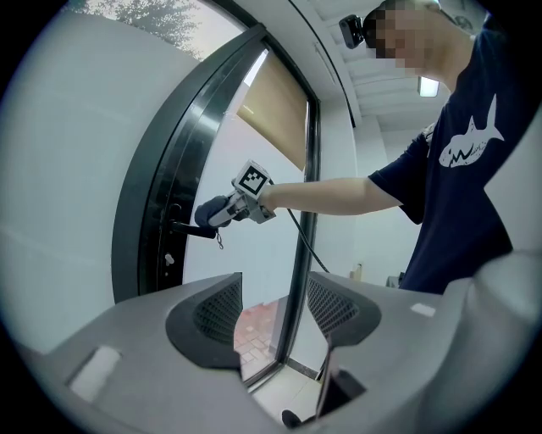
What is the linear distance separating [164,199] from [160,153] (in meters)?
0.11

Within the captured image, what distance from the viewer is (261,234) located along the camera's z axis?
0.59 metres

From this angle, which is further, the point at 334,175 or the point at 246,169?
the point at 334,175

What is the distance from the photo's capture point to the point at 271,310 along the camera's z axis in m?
0.71

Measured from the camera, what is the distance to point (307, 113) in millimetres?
996

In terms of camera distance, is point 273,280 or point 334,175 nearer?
point 273,280

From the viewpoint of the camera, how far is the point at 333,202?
27.8cm

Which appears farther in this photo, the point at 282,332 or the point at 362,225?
the point at 362,225

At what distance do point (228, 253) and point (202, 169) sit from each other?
1.003ft

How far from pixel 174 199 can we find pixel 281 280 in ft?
2.28

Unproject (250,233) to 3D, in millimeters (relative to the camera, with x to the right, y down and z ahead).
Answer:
(-94, 77, 540)

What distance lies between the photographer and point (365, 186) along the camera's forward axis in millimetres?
249

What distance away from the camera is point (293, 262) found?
81.9 cm

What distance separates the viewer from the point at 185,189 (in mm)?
317

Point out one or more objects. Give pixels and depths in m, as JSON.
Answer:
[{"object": "door", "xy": [275, 309], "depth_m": 0.743}, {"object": "handle", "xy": [188, 228], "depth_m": 0.291}]

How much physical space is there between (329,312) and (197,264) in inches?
16.64

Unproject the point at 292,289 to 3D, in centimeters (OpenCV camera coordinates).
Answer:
(14.4, 52.5, 82.7)

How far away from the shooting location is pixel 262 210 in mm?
343
